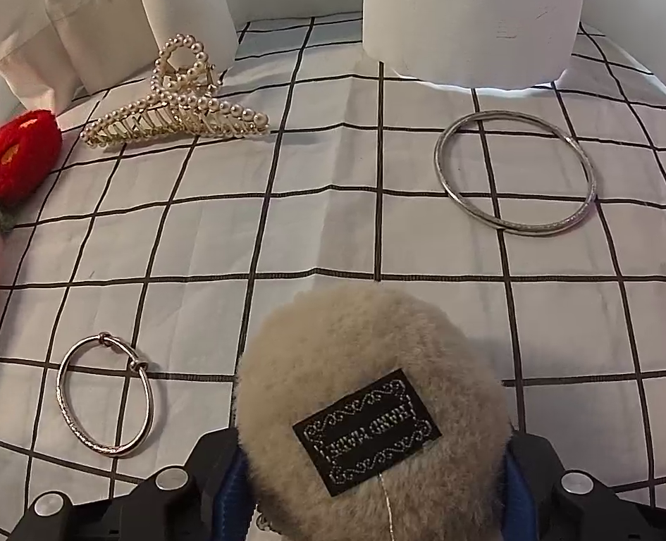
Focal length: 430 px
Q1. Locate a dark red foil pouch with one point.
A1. The camera can't see the dark red foil pouch from here.

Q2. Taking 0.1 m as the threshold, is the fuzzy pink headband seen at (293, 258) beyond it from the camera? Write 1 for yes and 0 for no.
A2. I can't answer that: there isn't a fuzzy pink headband in the photo.

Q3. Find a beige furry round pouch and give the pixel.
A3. (371, 380)

